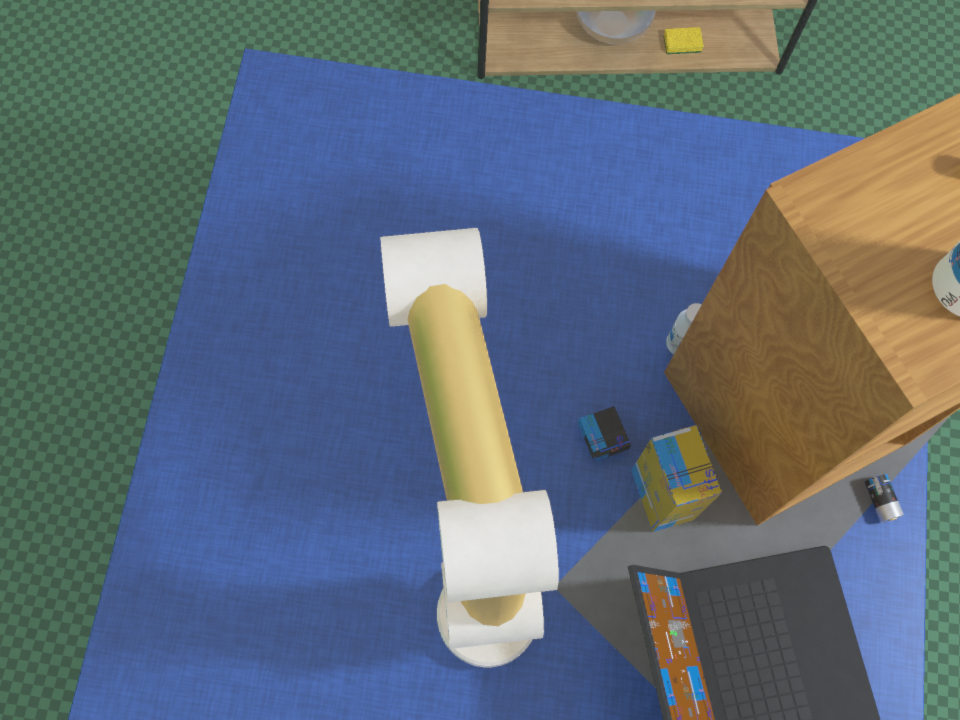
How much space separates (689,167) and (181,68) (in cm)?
148.4

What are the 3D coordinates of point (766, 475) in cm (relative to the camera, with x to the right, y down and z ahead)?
(37.3, 15.0, 144.9)

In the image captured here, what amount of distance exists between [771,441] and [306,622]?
2.166ft

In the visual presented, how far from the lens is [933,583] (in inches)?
92.07

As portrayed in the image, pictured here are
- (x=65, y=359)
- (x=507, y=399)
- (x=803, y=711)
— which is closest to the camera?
(x=803, y=711)

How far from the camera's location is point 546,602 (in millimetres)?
1523

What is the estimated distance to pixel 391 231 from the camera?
5.595 feet

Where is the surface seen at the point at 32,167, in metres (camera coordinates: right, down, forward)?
(-1.050, -0.452, 2.612)

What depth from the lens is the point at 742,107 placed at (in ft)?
8.916

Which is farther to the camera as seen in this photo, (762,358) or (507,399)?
(507,399)

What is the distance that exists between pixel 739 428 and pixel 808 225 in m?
0.427

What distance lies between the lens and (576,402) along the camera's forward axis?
162.0cm

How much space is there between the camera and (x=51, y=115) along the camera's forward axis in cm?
266.0

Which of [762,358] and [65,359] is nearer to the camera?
[762,358]

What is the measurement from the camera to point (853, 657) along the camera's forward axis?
1496 millimetres

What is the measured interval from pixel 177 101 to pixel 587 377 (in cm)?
151.9

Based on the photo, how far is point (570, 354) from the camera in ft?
5.398
